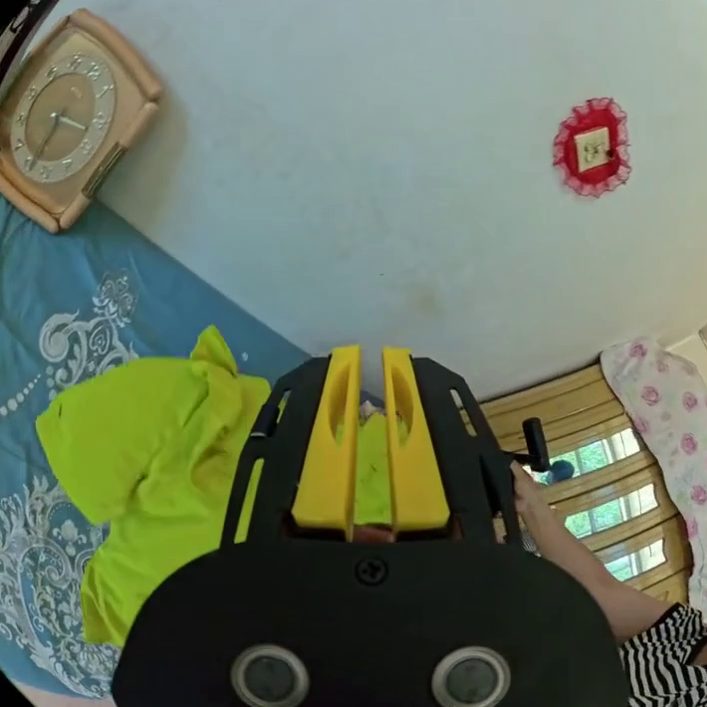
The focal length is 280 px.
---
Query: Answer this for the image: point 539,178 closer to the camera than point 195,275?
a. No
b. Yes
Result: b. Yes
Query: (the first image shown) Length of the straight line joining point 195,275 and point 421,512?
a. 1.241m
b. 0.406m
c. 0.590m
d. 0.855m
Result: d. 0.855m
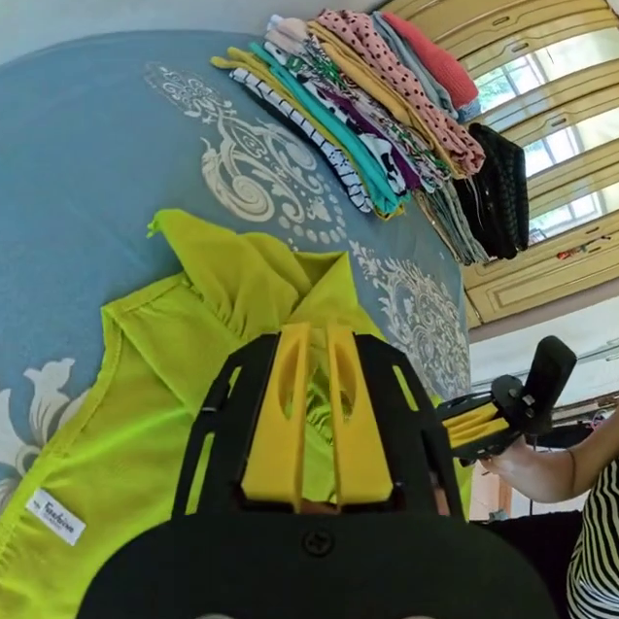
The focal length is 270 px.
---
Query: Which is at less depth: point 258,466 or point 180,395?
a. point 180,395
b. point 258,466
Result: b. point 258,466
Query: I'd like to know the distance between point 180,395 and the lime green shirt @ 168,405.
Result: 0.011m.
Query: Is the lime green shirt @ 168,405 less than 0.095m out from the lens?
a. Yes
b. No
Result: b. No
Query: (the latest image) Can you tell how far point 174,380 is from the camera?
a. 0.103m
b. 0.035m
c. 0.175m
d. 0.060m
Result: c. 0.175m
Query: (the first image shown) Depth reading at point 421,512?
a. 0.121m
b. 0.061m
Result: b. 0.061m
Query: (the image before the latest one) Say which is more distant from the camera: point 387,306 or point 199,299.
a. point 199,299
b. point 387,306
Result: b. point 387,306
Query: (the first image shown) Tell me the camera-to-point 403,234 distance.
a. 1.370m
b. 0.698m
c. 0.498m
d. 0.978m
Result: b. 0.698m
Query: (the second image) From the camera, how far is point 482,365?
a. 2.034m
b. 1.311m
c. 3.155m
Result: a. 2.034m
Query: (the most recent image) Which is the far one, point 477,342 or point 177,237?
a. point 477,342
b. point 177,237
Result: a. point 477,342
